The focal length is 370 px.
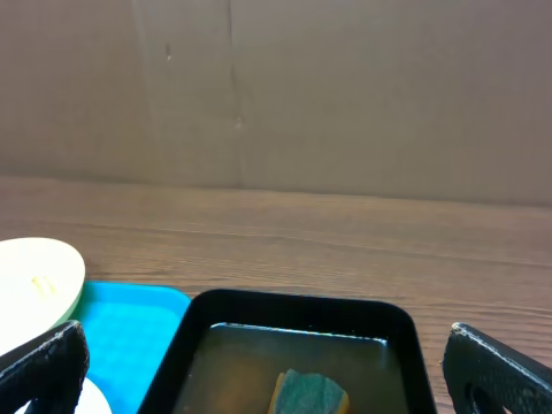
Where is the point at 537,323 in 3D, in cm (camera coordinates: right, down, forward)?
(24.1, 10.7, 34.9)

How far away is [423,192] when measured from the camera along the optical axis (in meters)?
0.592

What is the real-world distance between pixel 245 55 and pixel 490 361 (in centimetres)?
53.5

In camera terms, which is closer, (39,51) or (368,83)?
(368,83)

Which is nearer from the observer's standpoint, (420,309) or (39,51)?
(420,309)

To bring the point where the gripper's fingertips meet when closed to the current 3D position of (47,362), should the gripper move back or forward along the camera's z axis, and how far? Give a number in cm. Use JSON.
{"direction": "back", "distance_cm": 1.8}

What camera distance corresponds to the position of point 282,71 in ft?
1.781

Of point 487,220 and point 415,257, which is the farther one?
point 487,220

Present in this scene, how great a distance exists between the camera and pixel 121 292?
0.379 metres

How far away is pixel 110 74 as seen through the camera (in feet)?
1.936

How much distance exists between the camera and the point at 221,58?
549 mm

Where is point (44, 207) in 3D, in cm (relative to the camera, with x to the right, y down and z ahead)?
(-37.4, 0.1, 58.5)

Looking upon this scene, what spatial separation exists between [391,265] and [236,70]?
35.2cm

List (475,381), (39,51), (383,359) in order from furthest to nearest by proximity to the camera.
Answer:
1. (39,51)
2. (383,359)
3. (475,381)

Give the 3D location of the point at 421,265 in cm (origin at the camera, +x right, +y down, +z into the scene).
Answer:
(16.7, 6.7, 43.4)

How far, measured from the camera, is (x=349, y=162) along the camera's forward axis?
58.9 centimetres

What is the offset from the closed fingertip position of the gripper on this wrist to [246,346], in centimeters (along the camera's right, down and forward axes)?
(-2.3, 8.9, 23.3)

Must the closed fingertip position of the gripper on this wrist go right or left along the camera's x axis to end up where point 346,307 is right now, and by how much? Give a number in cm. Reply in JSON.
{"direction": "right", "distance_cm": 6.4}

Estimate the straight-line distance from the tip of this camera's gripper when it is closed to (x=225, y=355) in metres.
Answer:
0.246

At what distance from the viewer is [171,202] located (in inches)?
23.30

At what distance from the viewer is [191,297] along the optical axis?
0.387m

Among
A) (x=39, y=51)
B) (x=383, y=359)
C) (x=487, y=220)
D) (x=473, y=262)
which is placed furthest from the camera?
(x=39, y=51)

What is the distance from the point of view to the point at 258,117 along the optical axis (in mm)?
582

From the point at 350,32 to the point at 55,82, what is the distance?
1.596 feet

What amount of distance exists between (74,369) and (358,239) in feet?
1.399

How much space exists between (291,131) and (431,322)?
13.58 inches

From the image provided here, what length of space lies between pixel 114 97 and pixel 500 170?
614 millimetres
